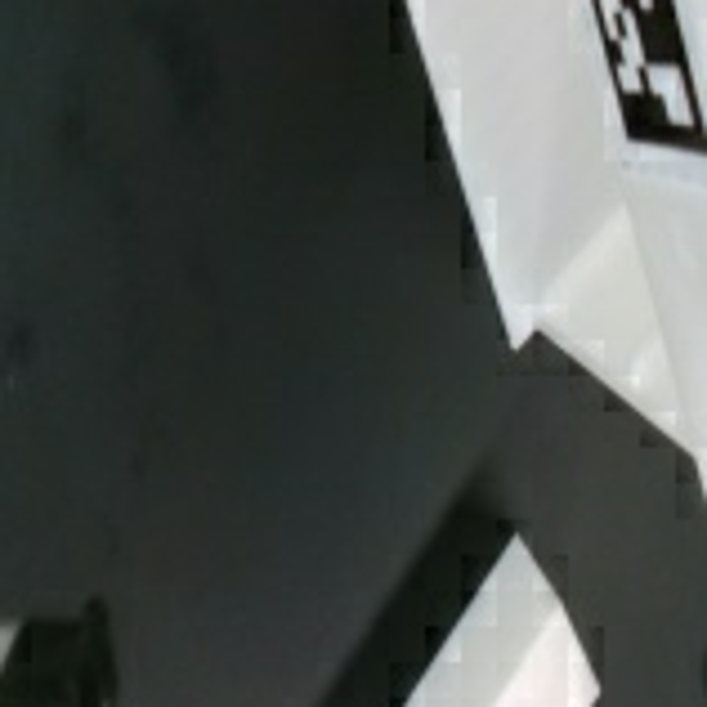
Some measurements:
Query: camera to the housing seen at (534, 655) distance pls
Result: ~19.7 cm
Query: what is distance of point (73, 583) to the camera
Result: ~20.3 cm
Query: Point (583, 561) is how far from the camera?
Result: ~23.1 cm
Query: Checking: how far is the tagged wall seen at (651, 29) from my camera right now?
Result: ~9.3 cm
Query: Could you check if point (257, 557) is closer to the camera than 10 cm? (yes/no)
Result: No
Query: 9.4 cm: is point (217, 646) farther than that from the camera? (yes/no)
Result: Yes
